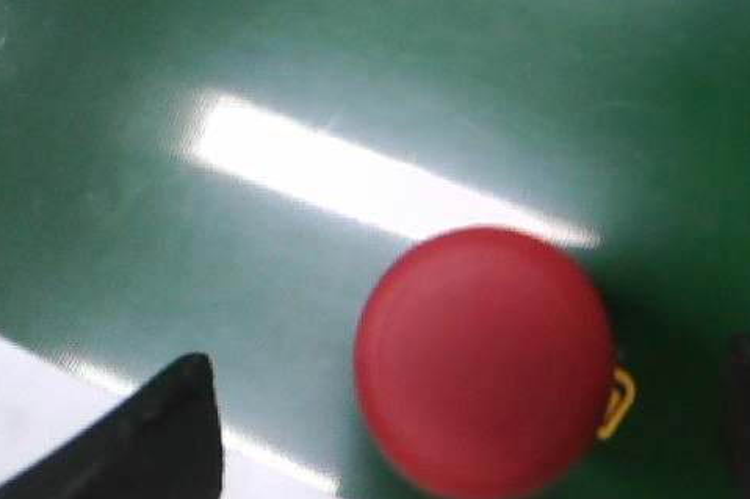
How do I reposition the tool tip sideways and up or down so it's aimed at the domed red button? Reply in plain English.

To line the gripper up with the domed red button, it should move 0.0 cm to the right and 0.7 cm up.

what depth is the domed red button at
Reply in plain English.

Along the camera's viewing axis, the domed red button is 11.7 cm out.

